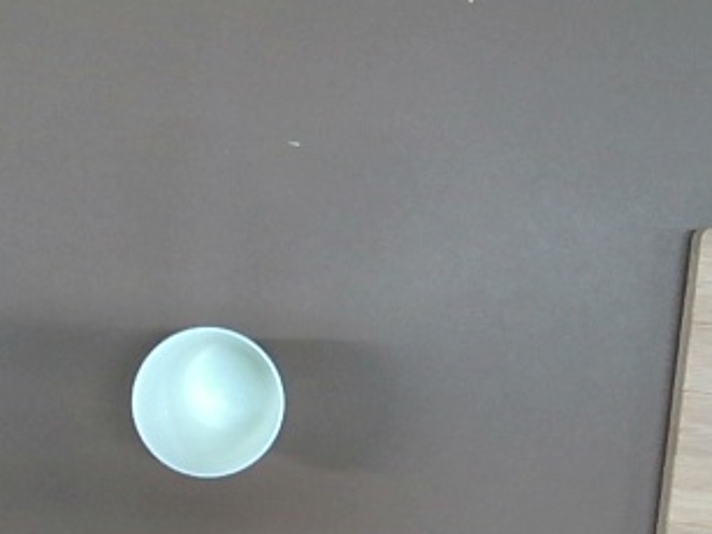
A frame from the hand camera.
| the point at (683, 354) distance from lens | 20.3 in |
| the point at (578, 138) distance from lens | 20.8 in |
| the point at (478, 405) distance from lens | 20.6 in |
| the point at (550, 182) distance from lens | 20.8 in |
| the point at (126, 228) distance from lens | 20.9 in |
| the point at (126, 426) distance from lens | 20.7 in |
